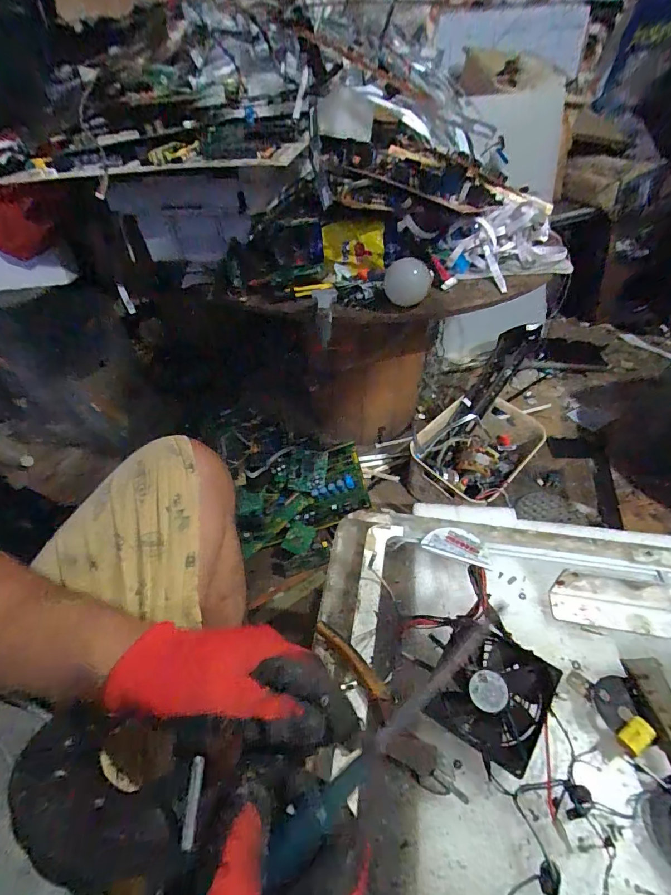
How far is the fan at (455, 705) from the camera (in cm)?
37.2
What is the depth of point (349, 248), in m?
0.662
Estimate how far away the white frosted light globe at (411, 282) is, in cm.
61.6
